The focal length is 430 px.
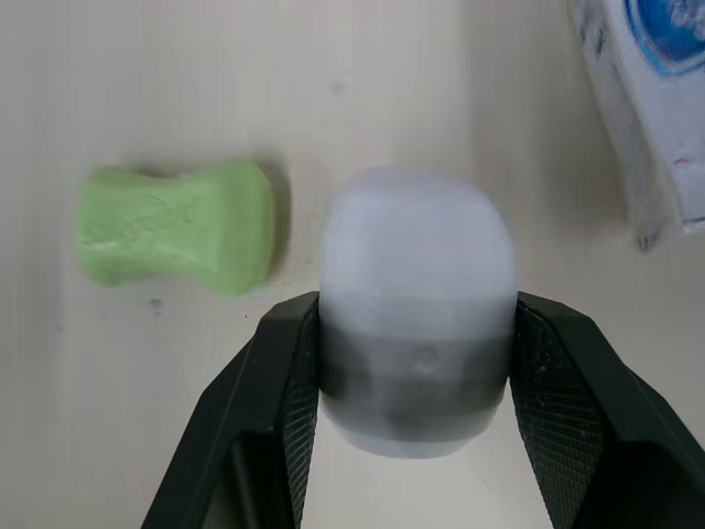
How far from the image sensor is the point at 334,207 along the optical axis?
91 millimetres

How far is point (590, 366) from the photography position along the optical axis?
6.4 centimetres

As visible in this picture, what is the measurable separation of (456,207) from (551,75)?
9.2 cm

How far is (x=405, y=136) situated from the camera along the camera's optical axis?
158 millimetres

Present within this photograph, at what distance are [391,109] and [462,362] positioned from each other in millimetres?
109

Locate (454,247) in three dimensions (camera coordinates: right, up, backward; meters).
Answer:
(0.019, 0.003, -0.080)

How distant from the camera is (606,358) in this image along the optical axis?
0.217 ft

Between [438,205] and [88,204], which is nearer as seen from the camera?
[438,205]

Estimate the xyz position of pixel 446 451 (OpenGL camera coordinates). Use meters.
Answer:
(0.018, -0.037, -0.085)

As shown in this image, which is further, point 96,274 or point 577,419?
point 96,274

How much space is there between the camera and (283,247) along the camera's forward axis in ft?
0.543

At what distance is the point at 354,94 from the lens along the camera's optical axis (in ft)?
0.532

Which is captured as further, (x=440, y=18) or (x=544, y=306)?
(x=440, y=18)

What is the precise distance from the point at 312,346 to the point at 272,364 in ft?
0.055

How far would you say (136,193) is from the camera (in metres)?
0.165

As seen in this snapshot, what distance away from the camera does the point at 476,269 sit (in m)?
0.080

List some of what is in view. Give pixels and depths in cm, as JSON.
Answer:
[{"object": "case lid", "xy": [418, 276], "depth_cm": 7.8}]

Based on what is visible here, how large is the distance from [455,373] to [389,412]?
0.015 meters
